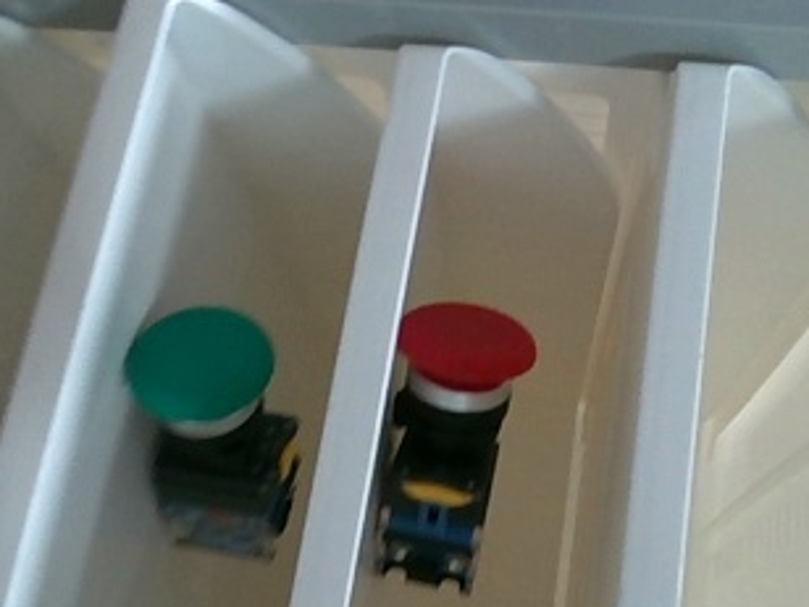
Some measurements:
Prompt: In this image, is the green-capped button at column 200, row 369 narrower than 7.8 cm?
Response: Yes.

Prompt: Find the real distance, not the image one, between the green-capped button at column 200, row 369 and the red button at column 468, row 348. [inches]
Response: 2.7 in.

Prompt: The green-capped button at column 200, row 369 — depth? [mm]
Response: 264 mm.

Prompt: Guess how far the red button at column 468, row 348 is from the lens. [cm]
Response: 26.6 cm.

